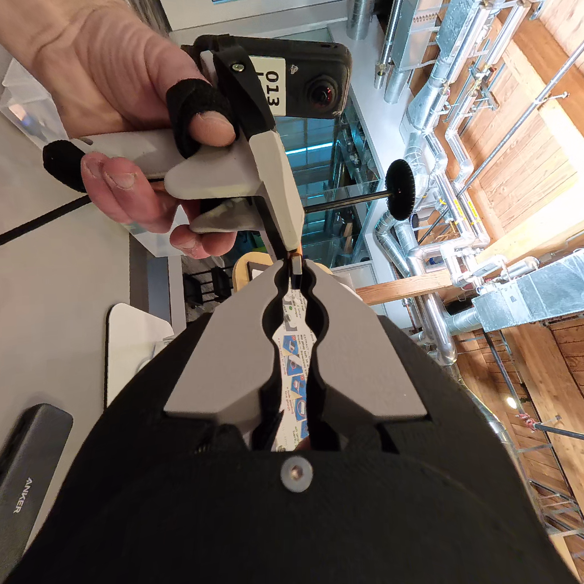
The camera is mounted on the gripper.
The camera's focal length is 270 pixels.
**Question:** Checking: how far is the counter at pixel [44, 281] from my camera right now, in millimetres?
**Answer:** 255 millimetres, roughly.

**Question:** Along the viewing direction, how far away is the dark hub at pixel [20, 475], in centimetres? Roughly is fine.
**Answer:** Close to 19 centimetres.

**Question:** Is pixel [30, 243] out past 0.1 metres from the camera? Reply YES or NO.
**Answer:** YES

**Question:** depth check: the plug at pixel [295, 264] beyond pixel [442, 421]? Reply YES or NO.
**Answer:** YES

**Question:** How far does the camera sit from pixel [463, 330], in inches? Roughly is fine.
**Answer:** Its depth is about 107 inches.

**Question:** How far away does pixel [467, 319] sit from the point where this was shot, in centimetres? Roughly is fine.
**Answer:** 262 centimetres.

